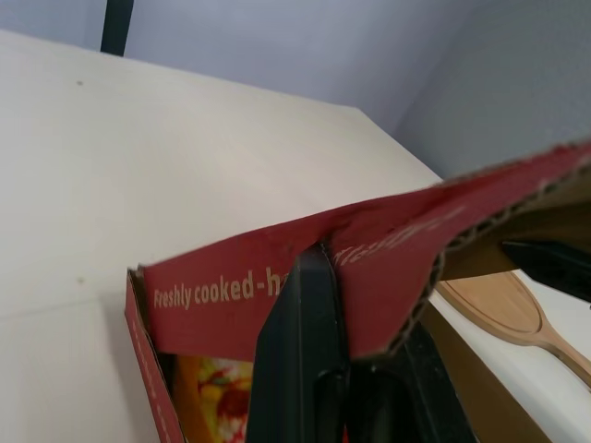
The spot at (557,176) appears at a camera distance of 0.072 metres.
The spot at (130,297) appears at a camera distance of 0.210 metres.
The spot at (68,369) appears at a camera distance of 0.186 metres.
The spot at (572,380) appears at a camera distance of 0.393 metres.
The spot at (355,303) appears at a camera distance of 0.067 metres.
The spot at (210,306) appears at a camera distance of 0.138 metres.
